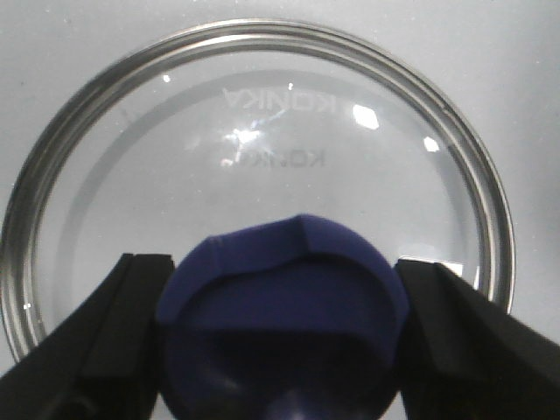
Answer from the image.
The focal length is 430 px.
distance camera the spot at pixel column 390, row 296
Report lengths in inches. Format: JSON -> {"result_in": 3.4}
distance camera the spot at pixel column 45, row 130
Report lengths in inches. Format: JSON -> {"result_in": 5.8}
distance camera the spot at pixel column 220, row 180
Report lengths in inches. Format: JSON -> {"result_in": 6.5}
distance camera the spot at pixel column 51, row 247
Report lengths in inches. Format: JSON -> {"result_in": 6.5}
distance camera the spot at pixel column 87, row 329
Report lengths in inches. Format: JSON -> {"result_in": 3.1}
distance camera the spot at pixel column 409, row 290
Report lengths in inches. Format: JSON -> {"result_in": 3.8}
